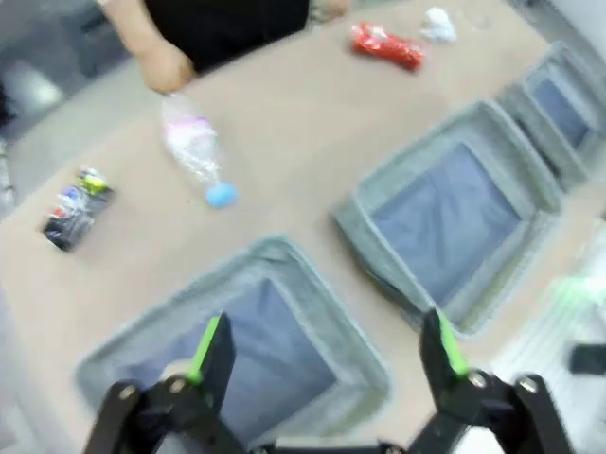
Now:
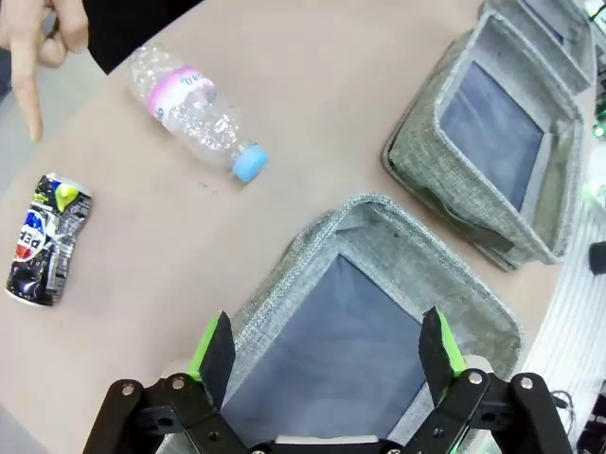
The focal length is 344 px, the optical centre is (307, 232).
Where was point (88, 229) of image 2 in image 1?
[107, 211]
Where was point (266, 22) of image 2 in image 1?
[276, 86]
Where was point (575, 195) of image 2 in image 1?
[514, 283]
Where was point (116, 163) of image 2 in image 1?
[139, 172]
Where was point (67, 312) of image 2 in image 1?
[78, 260]
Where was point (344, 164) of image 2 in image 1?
[297, 212]
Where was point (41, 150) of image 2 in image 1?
[93, 148]
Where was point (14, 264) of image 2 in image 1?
[51, 218]
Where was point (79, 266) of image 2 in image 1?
[94, 233]
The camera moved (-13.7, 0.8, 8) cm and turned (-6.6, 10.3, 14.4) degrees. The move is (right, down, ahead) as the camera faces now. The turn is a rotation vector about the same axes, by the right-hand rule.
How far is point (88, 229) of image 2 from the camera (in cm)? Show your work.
In image 1: (107, 211)
Lens distortion: too large to triangulate
Estimated depth ≈ 27.2 cm
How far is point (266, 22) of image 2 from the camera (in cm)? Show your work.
In image 1: (276, 86)
Lens distortion: too large to triangulate
Estimated depth ≈ 35.1 cm
